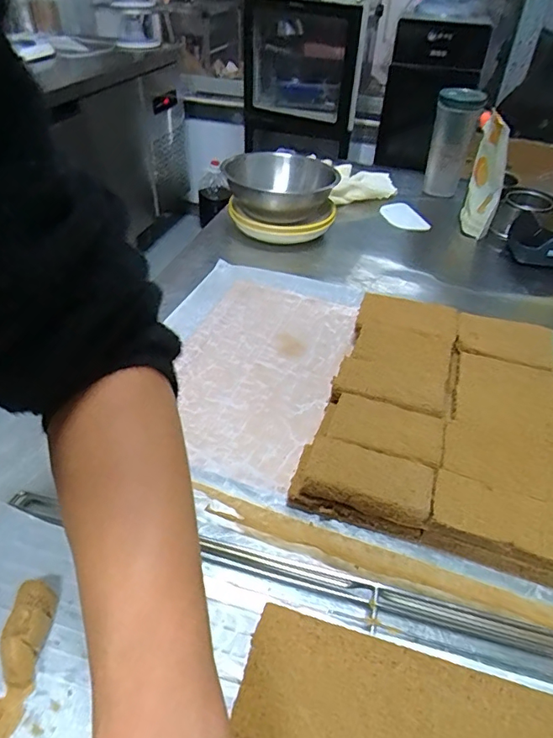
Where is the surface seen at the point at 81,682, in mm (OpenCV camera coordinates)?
(-123, 198, 311)

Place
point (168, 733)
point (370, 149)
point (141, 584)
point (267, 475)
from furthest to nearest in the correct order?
1. point (370, 149)
2. point (267, 475)
3. point (141, 584)
4. point (168, 733)

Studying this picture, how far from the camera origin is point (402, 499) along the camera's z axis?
400mm

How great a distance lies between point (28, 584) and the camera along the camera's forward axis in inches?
13.21

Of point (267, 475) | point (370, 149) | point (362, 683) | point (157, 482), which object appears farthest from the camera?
point (370, 149)

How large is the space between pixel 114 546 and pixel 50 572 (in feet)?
0.555

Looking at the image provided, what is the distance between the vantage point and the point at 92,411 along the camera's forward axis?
0.869ft

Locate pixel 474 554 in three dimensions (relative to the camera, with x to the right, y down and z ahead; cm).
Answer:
(15.8, 14.8, 39.5)

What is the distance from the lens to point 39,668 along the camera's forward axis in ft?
1.038

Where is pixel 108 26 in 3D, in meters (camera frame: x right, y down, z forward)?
(-0.781, -1.595, 2.299)

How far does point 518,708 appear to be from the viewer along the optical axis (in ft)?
0.976

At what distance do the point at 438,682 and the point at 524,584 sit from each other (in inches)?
5.07

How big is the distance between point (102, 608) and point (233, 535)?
0.654 feet

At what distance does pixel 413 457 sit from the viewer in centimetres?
44.1

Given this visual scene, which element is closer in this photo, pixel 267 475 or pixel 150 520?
pixel 150 520

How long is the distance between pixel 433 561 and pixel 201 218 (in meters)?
2.441

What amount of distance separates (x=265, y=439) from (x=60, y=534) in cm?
19.8

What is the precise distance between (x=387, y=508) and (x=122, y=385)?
0.238 metres

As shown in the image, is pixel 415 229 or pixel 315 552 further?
pixel 415 229

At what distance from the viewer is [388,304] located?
621 mm

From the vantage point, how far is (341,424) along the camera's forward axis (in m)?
0.470

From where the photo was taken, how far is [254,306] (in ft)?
2.138

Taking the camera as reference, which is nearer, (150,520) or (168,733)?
(168,733)
